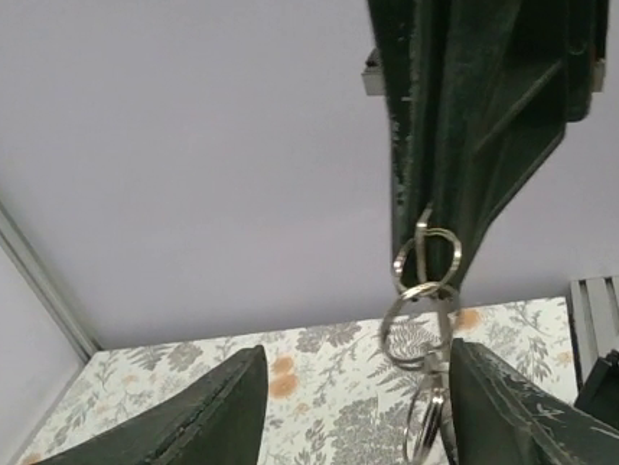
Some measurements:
(1) I need the depth offset of the spot at (183, 335) relative to the spot at (380, 403), please. I need it in cm.
Solution: 27.4 centimetres
(2) From the camera, how far is the spot at (599, 409) (cm)?
Solution: 40.7 centimetres
(3) Estimate the camera's range to the spot at (313, 381). I need it in cm.
Solution: 74.9 centimetres
(4) Tell me how far into the scene the spot at (175, 23) sits, measured from the camera. I need it in cm.
Solution: 69.4 centimetres
